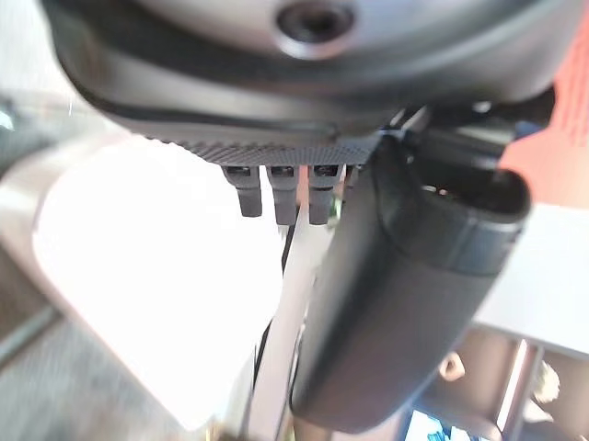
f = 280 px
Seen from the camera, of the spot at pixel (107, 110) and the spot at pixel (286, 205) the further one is the spot at pixel (286, 205).
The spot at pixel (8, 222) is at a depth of 0.177 metres.
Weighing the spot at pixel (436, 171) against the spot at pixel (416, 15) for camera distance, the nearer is the spot at pixel (416, 15).
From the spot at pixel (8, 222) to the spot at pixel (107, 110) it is 0.197 metres.
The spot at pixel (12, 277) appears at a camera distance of 0.208 metres.
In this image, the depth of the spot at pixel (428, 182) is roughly 0.063 metres.
